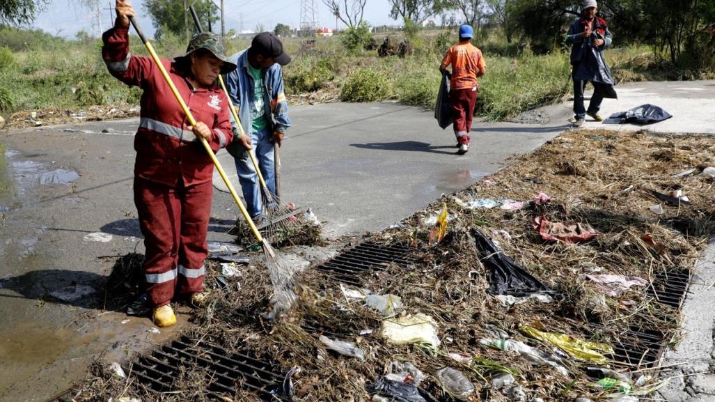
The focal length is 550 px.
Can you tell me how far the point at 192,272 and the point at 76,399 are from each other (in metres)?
1.09

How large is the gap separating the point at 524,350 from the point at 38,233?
4551 mm

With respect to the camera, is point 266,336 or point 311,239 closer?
point 266,336

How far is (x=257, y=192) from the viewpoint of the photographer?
498cm

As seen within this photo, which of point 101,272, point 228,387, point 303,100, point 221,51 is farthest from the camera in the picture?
point 303,100

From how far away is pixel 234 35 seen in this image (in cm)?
3638

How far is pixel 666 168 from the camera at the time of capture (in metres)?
6.81

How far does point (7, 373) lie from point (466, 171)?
225 inches

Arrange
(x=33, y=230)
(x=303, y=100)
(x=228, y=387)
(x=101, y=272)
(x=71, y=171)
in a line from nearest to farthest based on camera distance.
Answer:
1. (x=228, y=387)
2. (x=101, y=272)
3. (x=33, y=230)
4. (x=71, y=171)
5. (x=303, y=100)

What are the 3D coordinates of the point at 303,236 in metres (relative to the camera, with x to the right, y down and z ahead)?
(-0.47, 0.31, 4.81)

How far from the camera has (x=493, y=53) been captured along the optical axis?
25.2m

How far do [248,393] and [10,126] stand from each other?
12.4 m

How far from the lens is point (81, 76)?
55.7ft

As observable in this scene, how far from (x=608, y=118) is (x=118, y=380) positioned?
9791mm

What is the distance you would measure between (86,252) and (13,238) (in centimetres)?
94

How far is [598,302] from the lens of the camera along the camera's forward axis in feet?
11.5

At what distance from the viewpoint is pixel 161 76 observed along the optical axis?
3.25 meters

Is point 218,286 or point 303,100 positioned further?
point 303,100

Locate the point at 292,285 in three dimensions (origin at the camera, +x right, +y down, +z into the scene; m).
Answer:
(-0.41, 0.54, 3.49)

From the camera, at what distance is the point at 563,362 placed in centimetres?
300

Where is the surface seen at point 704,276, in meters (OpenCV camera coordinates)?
(2.52, 0.55, 3.98)

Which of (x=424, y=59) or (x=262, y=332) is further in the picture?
(x=424, y=59)

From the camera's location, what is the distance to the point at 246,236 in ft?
16.0
